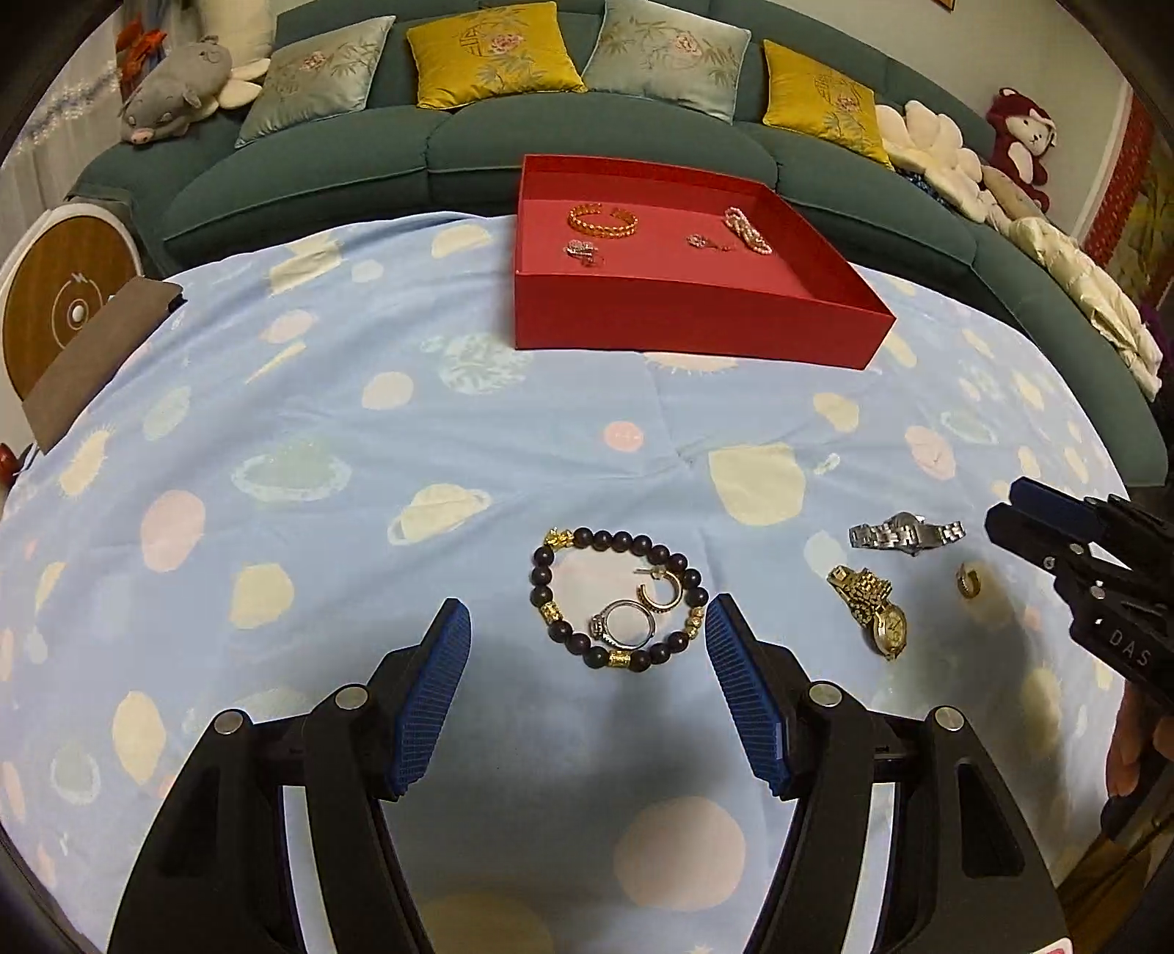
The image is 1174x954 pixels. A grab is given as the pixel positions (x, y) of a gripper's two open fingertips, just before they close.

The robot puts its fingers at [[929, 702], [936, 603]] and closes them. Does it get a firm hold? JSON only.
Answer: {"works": false, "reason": "misses"}

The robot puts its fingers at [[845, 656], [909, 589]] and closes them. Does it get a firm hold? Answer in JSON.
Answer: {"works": true}

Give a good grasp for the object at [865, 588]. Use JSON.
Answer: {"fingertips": [[865, 671], [886, 572]]}

